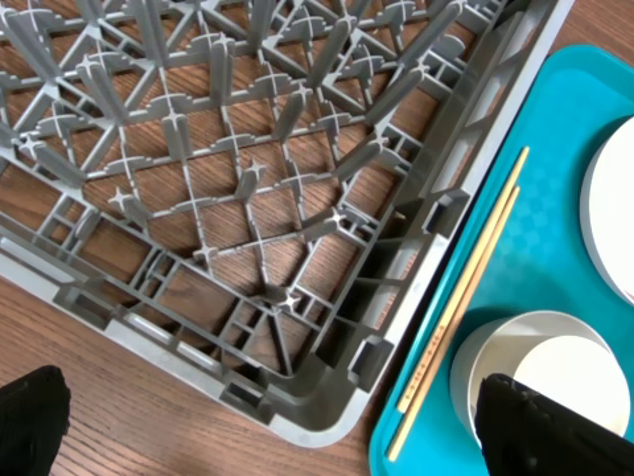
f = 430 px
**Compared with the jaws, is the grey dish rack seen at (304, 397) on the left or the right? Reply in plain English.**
From the hand's current position, the grey dish rack seen at (304, 397) is to the right.

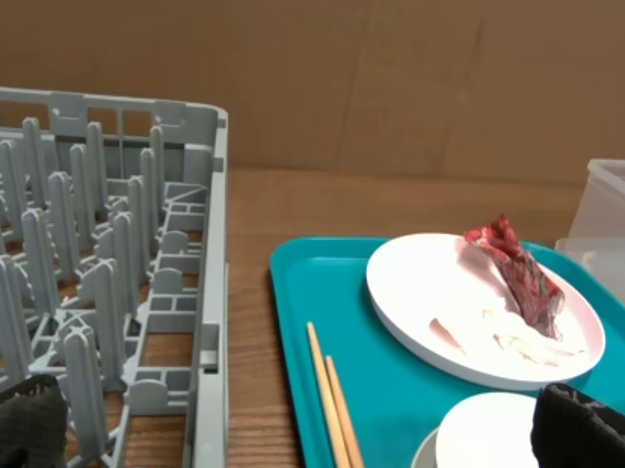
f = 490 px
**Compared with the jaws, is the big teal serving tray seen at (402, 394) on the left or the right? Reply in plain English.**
From the hand's current position, the big teal serving tray seen at (402, 394) is to the right.

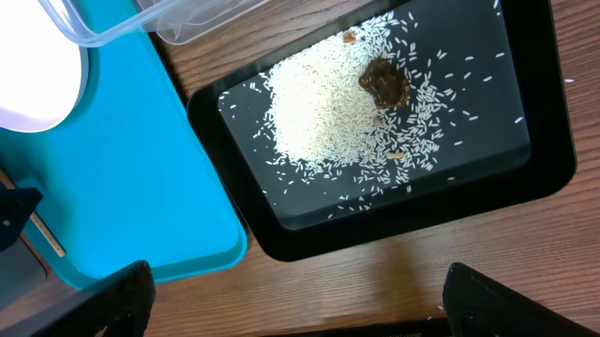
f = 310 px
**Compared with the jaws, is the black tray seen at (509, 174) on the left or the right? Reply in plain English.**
From the hand's current position, the black tray seen at (509, 174) is to the right.

